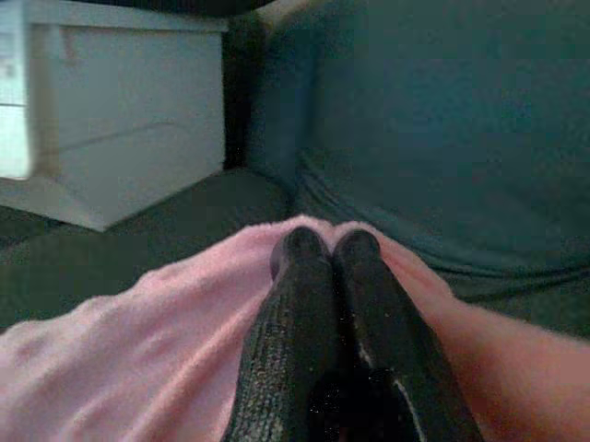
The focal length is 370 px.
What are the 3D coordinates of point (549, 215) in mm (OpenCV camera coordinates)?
(348, 1, 516)

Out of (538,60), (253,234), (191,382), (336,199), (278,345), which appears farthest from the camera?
(336,199)

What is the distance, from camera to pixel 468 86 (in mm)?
518

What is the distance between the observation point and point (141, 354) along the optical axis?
9.7cm

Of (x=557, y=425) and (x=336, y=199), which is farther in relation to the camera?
(x=336, y=199)

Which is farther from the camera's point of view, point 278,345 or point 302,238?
point 302,238

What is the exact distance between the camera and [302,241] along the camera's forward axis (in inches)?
3.63

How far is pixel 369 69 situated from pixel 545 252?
0.374 m

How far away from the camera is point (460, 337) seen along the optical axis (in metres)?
0.079

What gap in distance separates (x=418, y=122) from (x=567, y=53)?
19.2 centimetres

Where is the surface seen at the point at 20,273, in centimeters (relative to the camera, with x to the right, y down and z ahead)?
(-34.9, 7.5, 47.3)

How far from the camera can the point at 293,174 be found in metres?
0.759

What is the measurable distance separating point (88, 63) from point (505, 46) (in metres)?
0.534

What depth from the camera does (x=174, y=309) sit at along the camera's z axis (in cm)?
10.2

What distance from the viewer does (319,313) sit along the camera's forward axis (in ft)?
0.212

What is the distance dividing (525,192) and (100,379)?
1.844 ft

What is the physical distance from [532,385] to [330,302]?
0.119 feet

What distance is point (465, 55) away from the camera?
1.699 feet

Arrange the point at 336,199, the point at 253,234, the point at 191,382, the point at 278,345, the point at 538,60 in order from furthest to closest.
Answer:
the point at 336,199, the point at 538,60, the point at 253,234, the point at 191,382, the point at 278,345

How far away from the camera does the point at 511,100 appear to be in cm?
50.0

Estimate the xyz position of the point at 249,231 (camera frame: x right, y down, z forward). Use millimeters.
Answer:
(-14, 5, 114)

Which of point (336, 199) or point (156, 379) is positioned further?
point (336, 199)

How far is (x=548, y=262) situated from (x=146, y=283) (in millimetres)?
587
